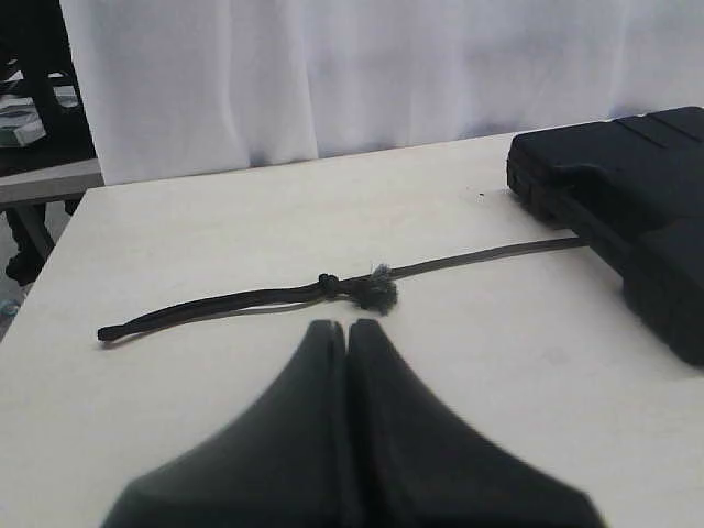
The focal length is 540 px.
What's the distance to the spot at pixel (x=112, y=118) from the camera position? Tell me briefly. Somewhere near 25.4 inches.
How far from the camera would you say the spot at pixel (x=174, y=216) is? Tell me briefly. Somewhere near 23.5 inches.
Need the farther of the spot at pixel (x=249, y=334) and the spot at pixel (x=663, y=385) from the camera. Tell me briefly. The more distant is the spot at pixel (x=249, y=334).
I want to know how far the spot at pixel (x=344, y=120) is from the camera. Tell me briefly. 27.4 inches.
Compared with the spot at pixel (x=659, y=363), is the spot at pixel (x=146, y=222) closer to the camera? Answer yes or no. No.
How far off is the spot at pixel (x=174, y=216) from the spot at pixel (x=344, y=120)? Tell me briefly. About 9.7 inches apart.
